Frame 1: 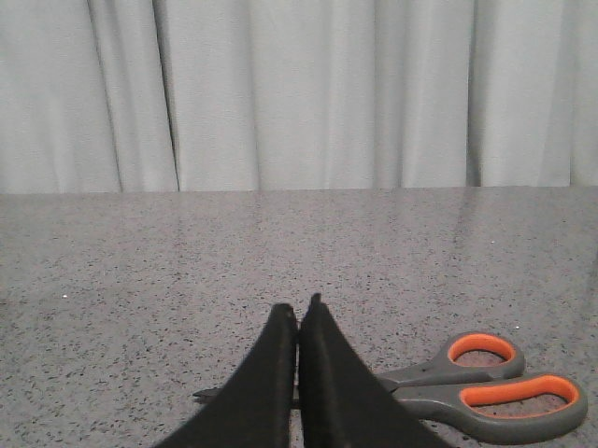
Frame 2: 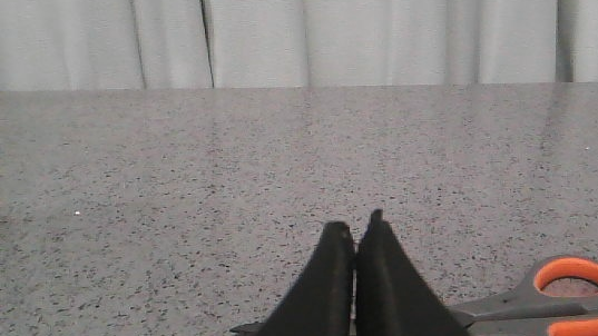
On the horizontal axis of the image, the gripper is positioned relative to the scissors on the left.
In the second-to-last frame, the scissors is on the right.
